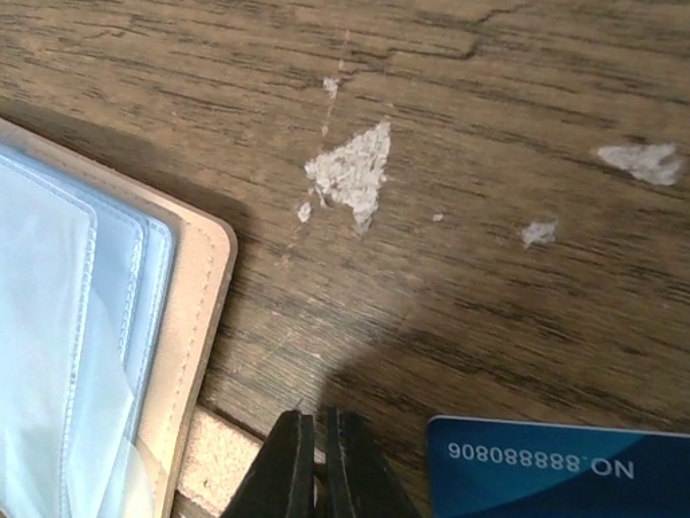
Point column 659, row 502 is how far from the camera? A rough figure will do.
3 in.
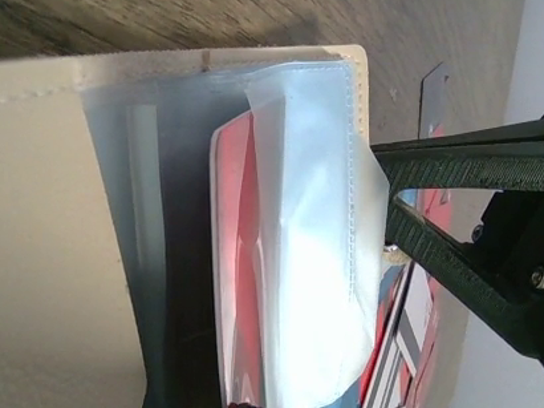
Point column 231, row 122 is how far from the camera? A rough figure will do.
4 in.
